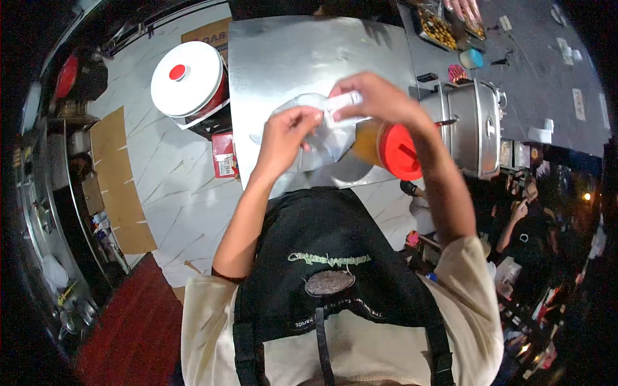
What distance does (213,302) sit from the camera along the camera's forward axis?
0.788 feet

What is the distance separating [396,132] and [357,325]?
0.38m

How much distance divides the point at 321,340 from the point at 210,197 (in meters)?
1.42

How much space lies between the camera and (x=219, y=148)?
1.01 m

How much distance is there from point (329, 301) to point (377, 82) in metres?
0.29

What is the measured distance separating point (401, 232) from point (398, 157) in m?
1.66

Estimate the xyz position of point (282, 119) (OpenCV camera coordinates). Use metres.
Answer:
(-0.054, -0.112, 0.304)

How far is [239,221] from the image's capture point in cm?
30.8

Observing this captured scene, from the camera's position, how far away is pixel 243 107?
54.4 cm

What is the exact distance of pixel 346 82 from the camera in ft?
0.90

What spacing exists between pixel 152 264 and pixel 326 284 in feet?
6.12

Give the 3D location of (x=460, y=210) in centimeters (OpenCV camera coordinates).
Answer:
(23.3, 3.6, 25.7)

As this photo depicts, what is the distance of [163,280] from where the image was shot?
4.027ft

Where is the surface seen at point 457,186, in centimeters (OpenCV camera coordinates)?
(22.0, -0.3, 25.2)

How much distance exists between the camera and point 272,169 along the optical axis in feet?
1.01

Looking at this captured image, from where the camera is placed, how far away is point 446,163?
249 mm

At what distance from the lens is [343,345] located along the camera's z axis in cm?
12.9
